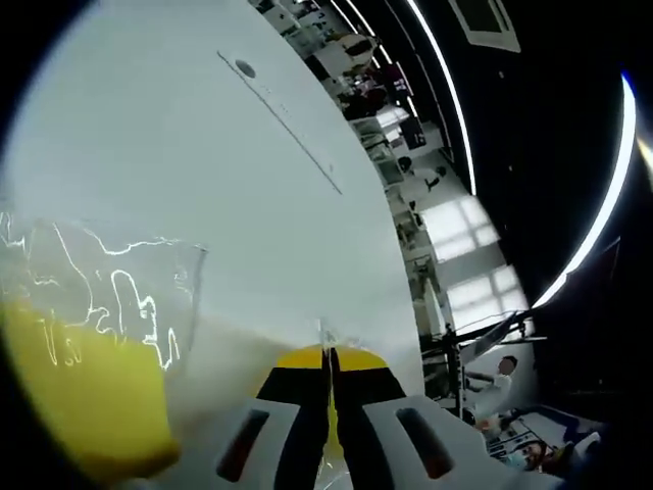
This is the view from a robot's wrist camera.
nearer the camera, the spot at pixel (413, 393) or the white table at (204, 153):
The white table at (204, 153).
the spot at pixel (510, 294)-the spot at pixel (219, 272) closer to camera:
The spot at pixel (219, 272).
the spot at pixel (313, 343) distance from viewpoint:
161 millimetres.
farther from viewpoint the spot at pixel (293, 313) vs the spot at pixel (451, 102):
The spot at pixel (451, 102).
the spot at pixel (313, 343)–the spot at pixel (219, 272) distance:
95 millimetres.
